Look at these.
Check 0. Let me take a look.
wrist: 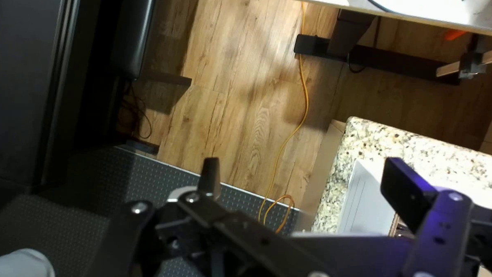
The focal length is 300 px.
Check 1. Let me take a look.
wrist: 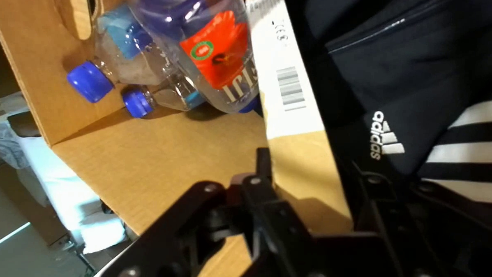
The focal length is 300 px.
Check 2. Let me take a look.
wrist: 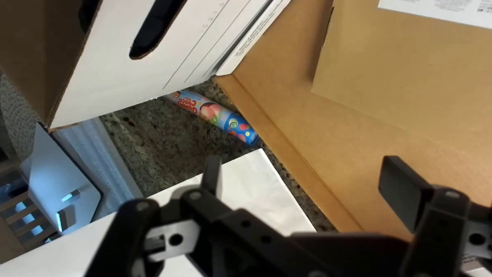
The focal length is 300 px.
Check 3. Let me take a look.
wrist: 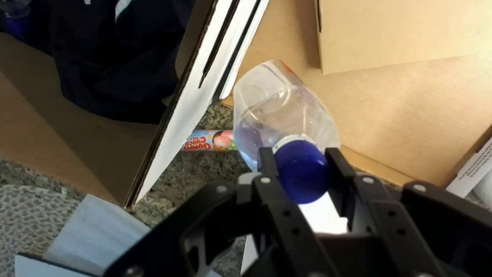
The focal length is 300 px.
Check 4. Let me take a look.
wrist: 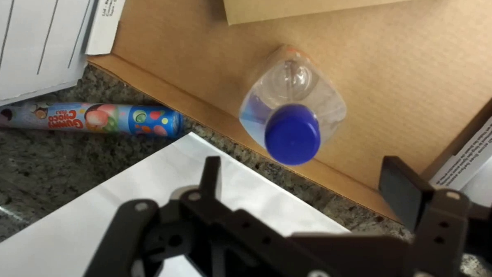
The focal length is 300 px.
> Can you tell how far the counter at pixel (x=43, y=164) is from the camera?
37.7cm
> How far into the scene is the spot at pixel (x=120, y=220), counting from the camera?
10.0cm
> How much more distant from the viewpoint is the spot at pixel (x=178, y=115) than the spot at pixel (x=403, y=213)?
19.7cm
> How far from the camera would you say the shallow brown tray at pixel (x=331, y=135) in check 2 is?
42.7cm
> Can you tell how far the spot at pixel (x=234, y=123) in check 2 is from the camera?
47.4cm
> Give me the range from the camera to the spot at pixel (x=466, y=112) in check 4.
32.4cm
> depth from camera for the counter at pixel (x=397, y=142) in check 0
53.2cm
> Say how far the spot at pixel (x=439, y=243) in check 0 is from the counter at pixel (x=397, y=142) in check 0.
49.6cm
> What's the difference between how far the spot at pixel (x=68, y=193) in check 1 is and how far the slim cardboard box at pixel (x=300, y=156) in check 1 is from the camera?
219.1cm
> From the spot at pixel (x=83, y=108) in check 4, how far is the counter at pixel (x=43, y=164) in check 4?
10.1cm
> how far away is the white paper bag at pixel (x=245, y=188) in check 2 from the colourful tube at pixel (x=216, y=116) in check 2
13.1cm
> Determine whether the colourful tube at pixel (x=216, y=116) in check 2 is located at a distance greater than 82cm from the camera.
no
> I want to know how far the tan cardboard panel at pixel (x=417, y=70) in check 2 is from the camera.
30.5cm
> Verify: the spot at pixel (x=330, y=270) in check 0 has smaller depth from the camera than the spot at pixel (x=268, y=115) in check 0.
yes
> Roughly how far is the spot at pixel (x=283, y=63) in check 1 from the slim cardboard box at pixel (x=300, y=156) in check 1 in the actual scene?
5.7cm
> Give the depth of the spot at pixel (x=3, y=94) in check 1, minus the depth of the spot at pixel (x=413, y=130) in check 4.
195.7cm
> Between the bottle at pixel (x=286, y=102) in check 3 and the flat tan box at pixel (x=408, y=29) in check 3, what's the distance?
27.7cm
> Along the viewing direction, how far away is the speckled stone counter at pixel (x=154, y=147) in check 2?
50.2cm
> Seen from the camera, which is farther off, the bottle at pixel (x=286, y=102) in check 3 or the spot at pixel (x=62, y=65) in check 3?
the spot at pixel (x=62, y=65) in check 3
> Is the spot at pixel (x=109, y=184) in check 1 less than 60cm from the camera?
yes
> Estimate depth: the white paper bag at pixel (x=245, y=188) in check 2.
42.5cm
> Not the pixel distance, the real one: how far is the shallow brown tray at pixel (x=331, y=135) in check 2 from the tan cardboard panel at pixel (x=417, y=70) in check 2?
14.8cm
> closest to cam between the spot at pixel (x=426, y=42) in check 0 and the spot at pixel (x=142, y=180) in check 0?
the spot at pixel (x=426, y=42) in check 0
